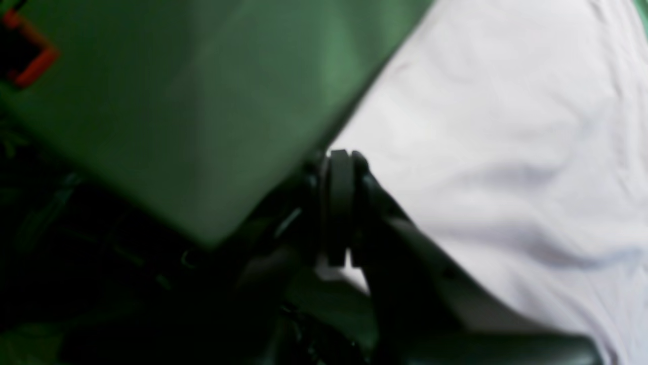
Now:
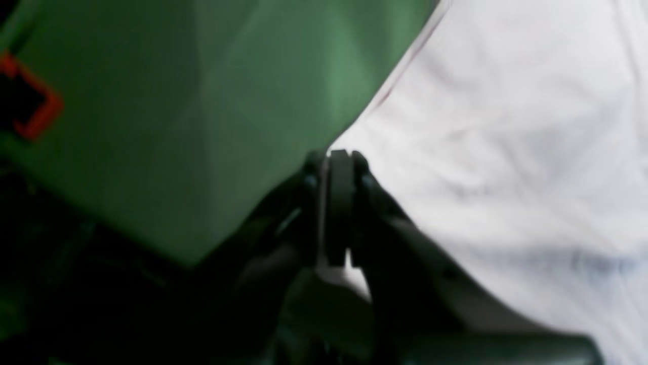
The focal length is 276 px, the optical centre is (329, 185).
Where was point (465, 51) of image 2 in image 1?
[458, 53]
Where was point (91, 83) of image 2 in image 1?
[92, 37]
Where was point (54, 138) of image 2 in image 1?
[48, 87]
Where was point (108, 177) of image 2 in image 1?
[101, 132]
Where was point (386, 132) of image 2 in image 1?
[378, 119]
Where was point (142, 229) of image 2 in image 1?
[131, 187]
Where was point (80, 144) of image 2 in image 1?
[74, 96]
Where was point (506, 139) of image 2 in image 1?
[489, 138]
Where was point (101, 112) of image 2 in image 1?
[99, 67]
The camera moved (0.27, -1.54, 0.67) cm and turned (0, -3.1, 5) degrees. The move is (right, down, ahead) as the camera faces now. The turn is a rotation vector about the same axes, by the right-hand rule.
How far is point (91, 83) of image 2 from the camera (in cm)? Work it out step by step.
In image 1: (92, 37)
Lens distortion: small
With the camera's turn undone = (92, 37) rotated by (0, 3.1, -5) degrees = (106, 63)
Shift in y = 63 - 83 = -20 px
Pixels from centre = 63 - 185 = -122 px
Depth = (focal length × move down - pixels from centre × move ahead) / shift = (276 × (-1.54) - (-122) × 0.67) / (-20) = (-425.04 - (-81.74)) / (-20) = -343.3 / (-20) = 17.2 cm
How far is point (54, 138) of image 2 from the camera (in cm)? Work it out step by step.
In image 1: (48, 87)
Lens distortion: small
With the camera's turn undone = (48, 87) rotated by (0, 3.1, -5) degrees = (70, 115)
Shift in y = 115 - 138 = -23 px
Pixels from centre = 115 - 185 = -70 px
Depth = (focal length × move down - pixels from centre × move ahead) / shift = (276 × (-1.54) - (-70) × 0.67) / (-23) = (-425.04 - (-46.9)) / (-23) = -378.14 / (-23) = 16.4 cm
